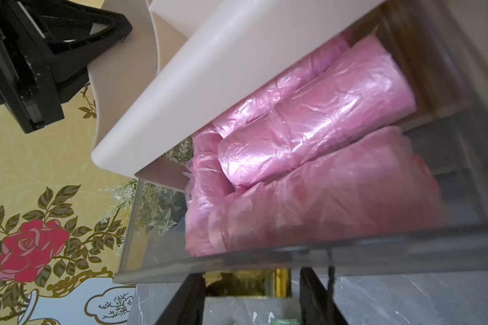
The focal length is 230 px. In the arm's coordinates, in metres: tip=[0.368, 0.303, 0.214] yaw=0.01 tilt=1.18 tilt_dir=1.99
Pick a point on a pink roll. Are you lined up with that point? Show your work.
Pink roll: pixel (360, 97)
Going straight down, the gripper lands at: (398, 291)
Gap right in the image ~ 0.059 m (as if seen from straight overhead; perspective puts the point's pixel left of the landing spot)
Gap up in the image ~ 0.057 m
Image right, in the arm's axes = (cos(yaw), sin(yaw)) = (cos(0.01), sin(0.01)) = (1.000, 0.010)
Image up, in the arm's axes = (-sin(yaw), cos(yaw)) = (-0.010, 1.000)
Move = gap right * image right + gap up * image up = 0.059 * (1.000, 0.010) + 0.057 * (-0.010, 1.000) = (0.058, 0.058) m
Goal = tip + move = (0.368, 0.303) + (0.058, 0.058) = (0.426, 0.361) m
Distance to move = sqrt(0.058**2 + 0.058**2) = 0.082 m
Lined up (within 0.02 m)? 0.082 >= 0.02, so no
